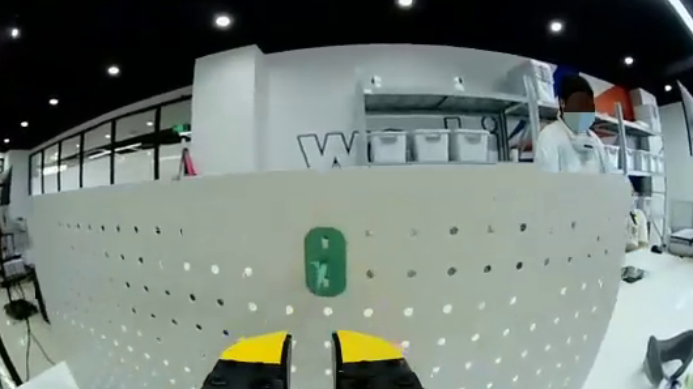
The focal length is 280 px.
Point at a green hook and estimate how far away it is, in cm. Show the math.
Pixel: (324, 260)
Opposite edges: (304, 262), (345, 262)
Size in the image = 345 - 304 = 41 px
Real size ≈ 2.6 cm
Distance = focal length * real size / size in the image = 280 * 2.6 / 41 = 17.8 cm
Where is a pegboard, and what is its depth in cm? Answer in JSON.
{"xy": [151, 273], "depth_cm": 19.4}
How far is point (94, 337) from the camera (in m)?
0.228
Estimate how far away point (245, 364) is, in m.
0.070
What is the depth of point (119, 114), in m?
3.510
